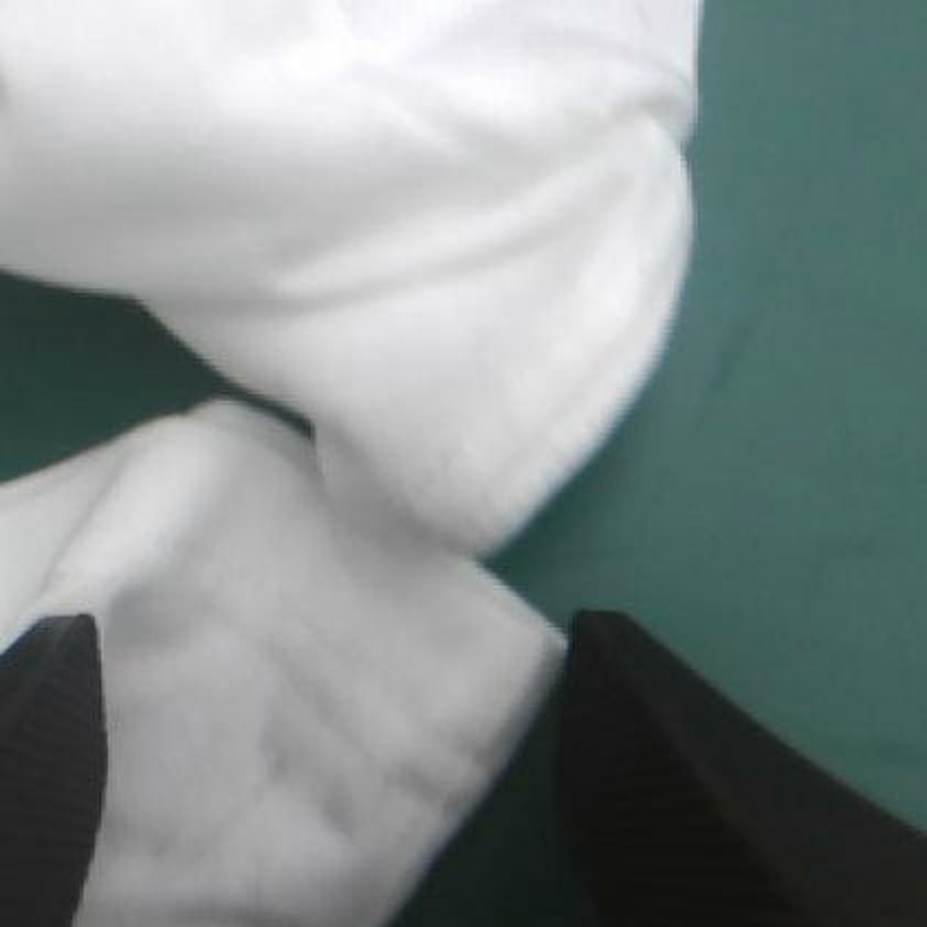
Prompt: which direction should the robot hand go, and how much, to face the T-shirt located at (271, 148) straight on
Measure in m. No need to be exact. Answer in a sentence.
Response: Lining the jaws up with the T-shirt located at (271, 148) requires a translation of 0.01 m left and 0.06 m up.

Prompt: the cover located at (86, 183) less than 0.1 m from the end effector fingertips
Response: Yes.

